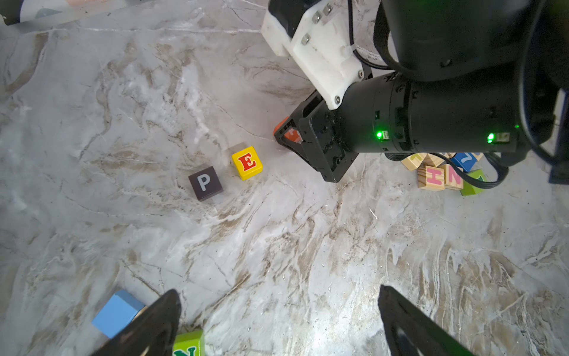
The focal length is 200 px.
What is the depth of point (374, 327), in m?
0.25
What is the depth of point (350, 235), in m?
0.26
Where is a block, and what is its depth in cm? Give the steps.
Location: (204, 181)
Edge pixels: (200, 171), (211, 196)
Apparent span = √((211 − 200)² + (196 − 171)²) = 27 px
Real span ≈ 3.1 cm
Depth = focal length × real span / apparent span = 200 × 3.1 / 27 = 23.0 cm
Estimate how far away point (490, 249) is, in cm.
29.5
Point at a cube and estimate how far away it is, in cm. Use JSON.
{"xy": [123, 307], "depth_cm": 19.6}
